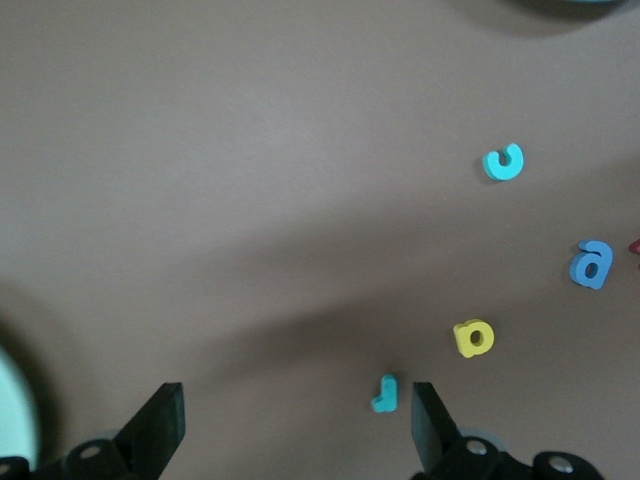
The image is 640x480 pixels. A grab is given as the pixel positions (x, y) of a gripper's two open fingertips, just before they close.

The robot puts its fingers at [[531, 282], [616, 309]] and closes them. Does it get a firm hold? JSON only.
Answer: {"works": false, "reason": "misses"}

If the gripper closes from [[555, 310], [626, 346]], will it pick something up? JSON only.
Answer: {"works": false, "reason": "misses"}

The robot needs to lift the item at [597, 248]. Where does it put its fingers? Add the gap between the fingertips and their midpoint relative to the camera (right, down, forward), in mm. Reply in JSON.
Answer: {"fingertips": [[560, 253], [614, 272]], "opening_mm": 45, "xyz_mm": [192, 14, 279]}

